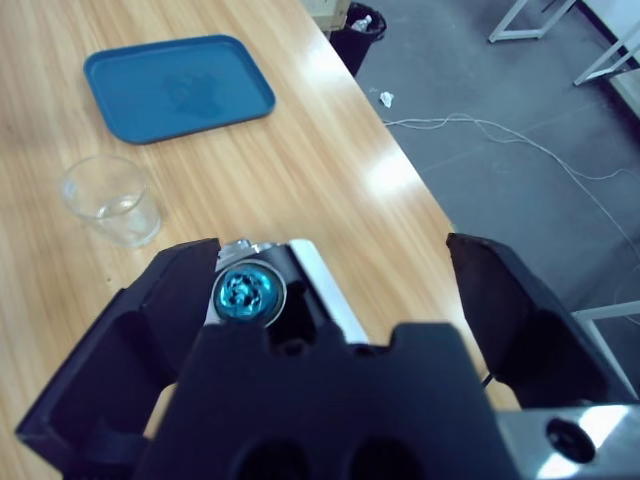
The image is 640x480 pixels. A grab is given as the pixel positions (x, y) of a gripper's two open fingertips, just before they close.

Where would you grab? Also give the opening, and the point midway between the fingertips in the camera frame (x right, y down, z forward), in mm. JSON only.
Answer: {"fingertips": [[69, 218], [152, 179]], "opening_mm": 90, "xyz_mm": [-235, -62, 322]}

